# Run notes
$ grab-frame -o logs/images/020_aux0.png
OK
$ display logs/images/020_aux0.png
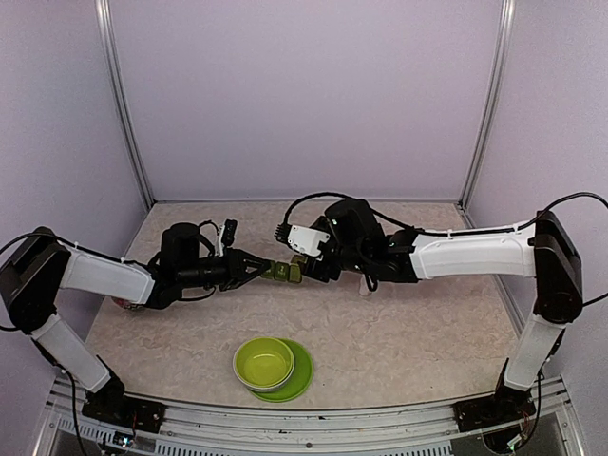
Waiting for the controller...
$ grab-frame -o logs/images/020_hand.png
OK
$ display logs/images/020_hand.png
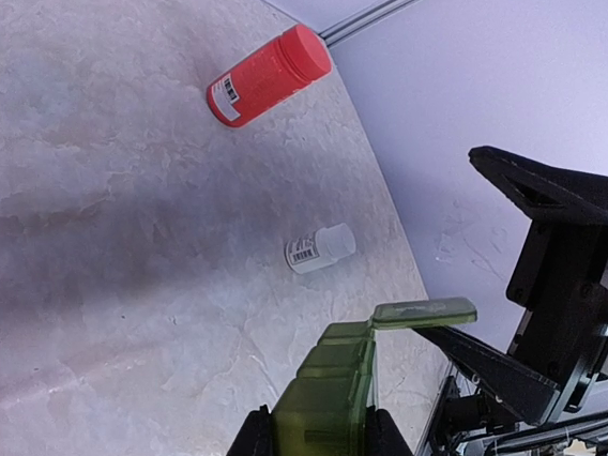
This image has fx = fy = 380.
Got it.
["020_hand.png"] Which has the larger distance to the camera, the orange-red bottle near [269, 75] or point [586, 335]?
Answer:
orange-red bottle near [269, 75]
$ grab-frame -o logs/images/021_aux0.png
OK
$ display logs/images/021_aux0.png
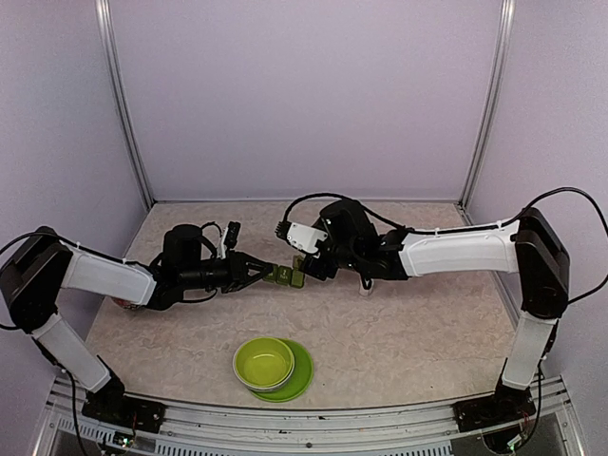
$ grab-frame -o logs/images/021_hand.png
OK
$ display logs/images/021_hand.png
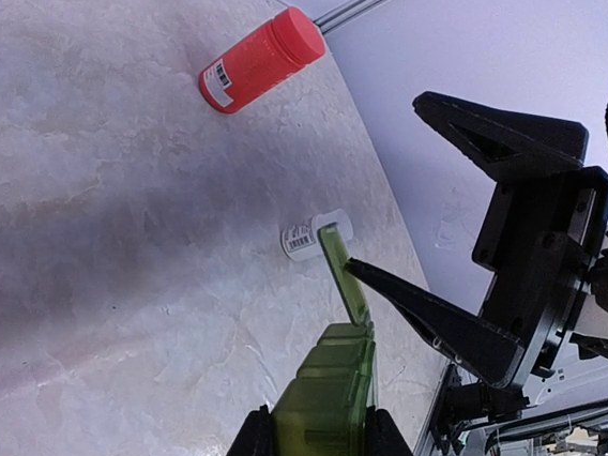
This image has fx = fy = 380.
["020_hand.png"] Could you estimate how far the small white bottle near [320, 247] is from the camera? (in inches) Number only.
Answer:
13.0
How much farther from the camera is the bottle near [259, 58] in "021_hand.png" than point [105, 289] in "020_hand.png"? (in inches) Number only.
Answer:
3.8
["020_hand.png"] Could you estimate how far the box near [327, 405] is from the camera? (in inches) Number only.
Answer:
3.2
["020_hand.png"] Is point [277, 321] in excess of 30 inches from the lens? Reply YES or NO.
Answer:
NO
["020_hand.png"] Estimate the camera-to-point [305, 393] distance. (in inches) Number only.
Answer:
3.4
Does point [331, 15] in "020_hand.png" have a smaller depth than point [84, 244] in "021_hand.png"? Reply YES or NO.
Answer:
NO
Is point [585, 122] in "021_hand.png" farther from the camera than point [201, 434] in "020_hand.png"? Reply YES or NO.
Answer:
YES
